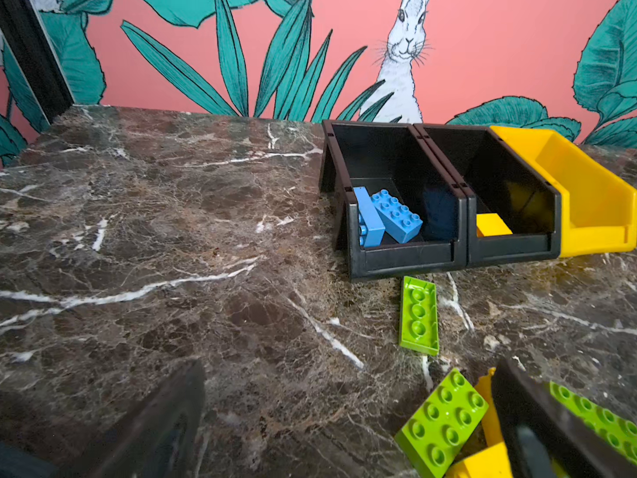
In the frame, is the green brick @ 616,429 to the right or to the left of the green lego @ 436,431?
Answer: Right
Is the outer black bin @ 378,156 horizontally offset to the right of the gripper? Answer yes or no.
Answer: Yes
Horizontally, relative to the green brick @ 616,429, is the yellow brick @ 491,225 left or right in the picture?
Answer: Left
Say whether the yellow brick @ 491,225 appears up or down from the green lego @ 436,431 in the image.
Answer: Up
